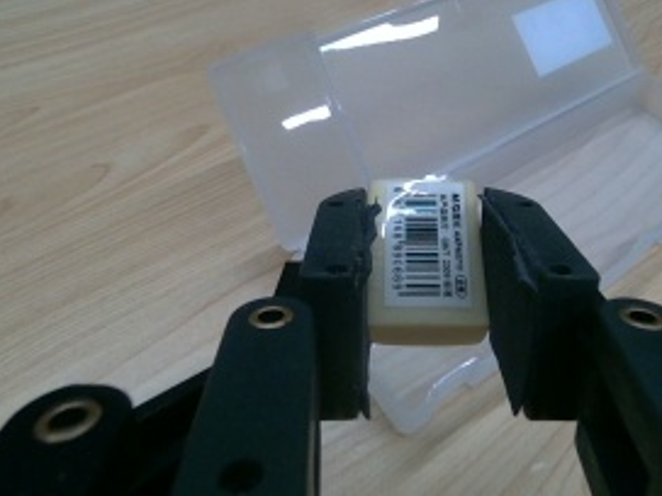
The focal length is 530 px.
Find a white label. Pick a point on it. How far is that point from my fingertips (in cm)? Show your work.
Where the fingertips would meet: pixel (417, 239), depth ≈ 11.4 cm
White label: pixel (424, 220), depth ≈ 10.8 cm
Forward = object depth - fingertip depth = 10.8 - 11.4 = -0.6 cm
Right of the fingertips ≈ 0.1 cm
Down from the fingertips ≈ -0.4 cm
Straight-line distance = sqrt(forward^2 + right^2 + down^2) = sqrt((-0.6)^2 + 0.1^2 + (-0.4)^2) = 0.7 cm
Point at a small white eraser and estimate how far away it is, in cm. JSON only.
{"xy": [427, 292], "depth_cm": 9.5}
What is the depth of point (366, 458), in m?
0.166
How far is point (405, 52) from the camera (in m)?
0.219
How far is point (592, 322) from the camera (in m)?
0.073
